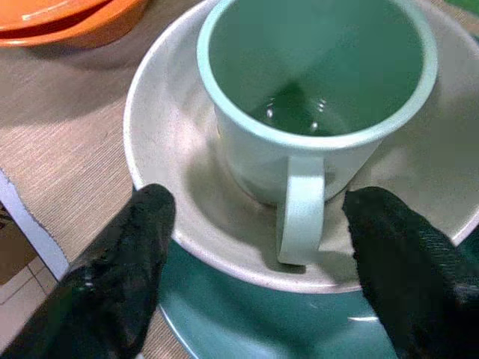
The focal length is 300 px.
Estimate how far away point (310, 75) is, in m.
0.162
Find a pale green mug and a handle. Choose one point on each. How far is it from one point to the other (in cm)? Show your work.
Pale green mug: at (310, 80), depth ≈ 16.4 cm
Handle: at (300, 215), depth ≈ 10.3 cm
Difference in the image plane ≈ 6.8 cm
Depth difference = 16.4 - 10.3 = 6.1 cm
Straight-line distance = √(difference in the image plane² + depth difference²) = √(6.8² + 6.1²) = 9.1 cm
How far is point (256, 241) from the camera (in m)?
0.137
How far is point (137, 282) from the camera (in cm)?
6.9
